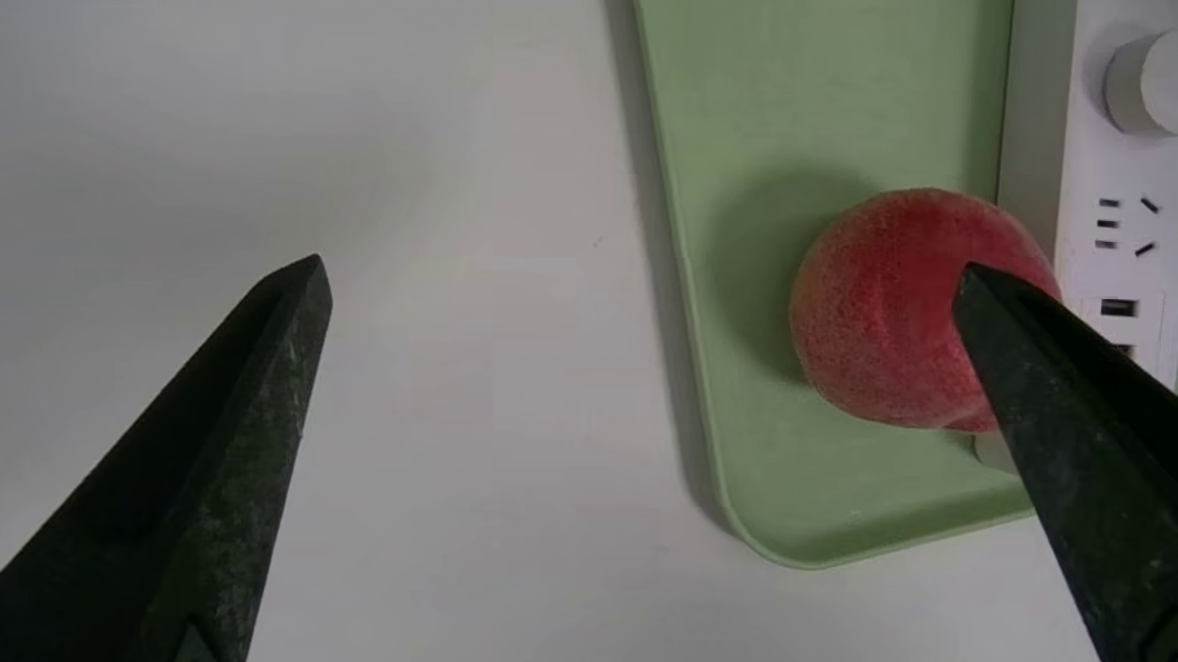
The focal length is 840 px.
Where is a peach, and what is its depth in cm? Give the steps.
Position in the image: (889, 311)
Edge pixels: (892, 425), (949, 191)
Size in the image = √((949 - 892)² + (425 - 191)²) = 241 px
Actual size ≈ 6.5 cm
Depth = focal length · actual size / size in the image = 840 · 6.5 / 241 = 22.7 cm
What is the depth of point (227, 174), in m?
0.246
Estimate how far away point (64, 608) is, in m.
0.067
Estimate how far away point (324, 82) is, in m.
0.249
